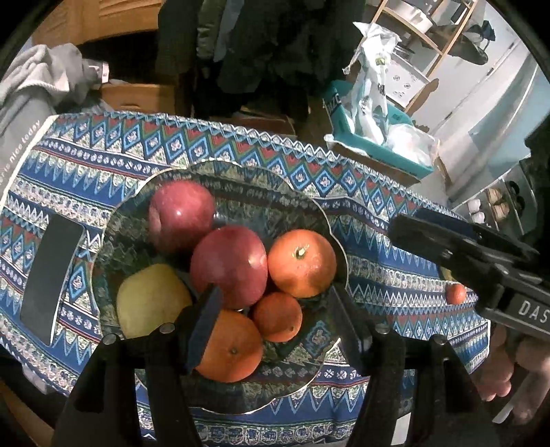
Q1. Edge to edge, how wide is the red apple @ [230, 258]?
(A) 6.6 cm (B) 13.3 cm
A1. (A)

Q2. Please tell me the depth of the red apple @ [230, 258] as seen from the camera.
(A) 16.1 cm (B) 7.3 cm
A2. (A)

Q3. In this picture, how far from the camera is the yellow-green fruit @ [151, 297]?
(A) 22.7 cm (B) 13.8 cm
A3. (B)

